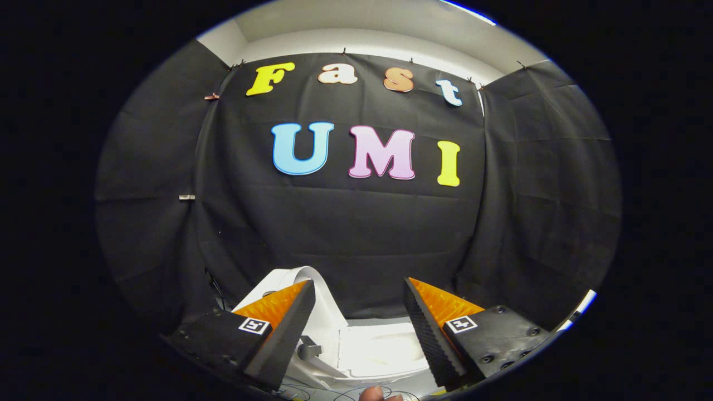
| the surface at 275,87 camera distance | 76.9 cm |
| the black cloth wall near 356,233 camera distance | 89.9 cm |
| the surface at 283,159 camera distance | 82.0 cm |
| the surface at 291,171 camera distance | 83.0 cm |
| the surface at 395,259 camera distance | 96.1 cm |
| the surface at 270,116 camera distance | 79.2 cm |
